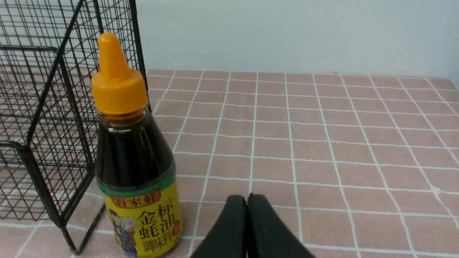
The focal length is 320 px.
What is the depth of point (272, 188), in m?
0.350
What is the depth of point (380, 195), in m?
0.342
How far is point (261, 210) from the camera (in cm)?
10.0
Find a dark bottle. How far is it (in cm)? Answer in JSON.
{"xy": [134, 161], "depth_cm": 22.0}
